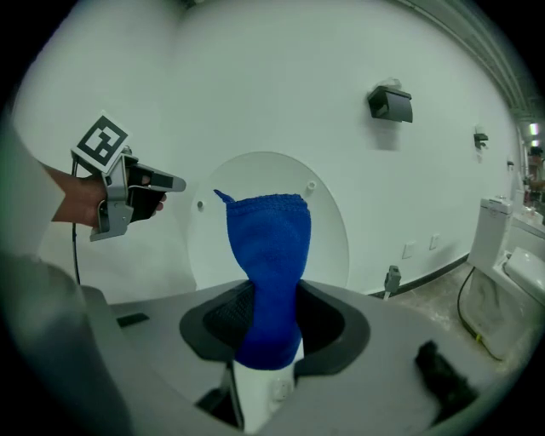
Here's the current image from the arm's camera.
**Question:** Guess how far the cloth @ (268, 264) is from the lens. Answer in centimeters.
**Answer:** approx. 9.7 centimeters

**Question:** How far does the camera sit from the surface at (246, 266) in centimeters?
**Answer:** approx. 10.0 centimeters

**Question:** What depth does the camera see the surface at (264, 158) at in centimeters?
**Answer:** approx. 25.6 centimeters

